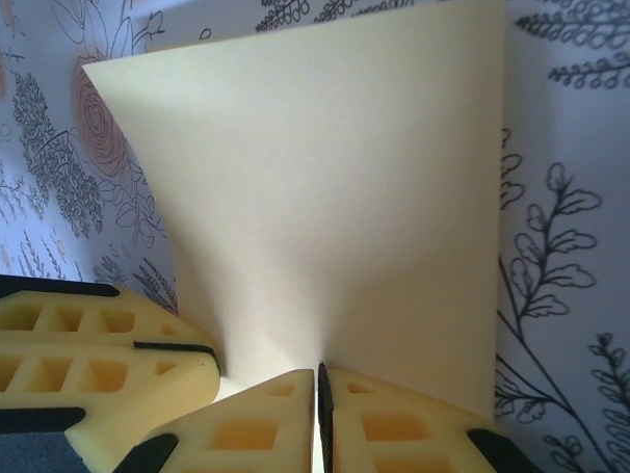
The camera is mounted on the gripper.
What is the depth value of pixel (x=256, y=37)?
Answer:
Approximately 7.8 centimetres.
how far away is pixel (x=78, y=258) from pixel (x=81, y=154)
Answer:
Approximately 5.6 centimetres.
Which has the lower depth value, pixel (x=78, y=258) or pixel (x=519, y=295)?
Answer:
Pixel (x=519, y=295).
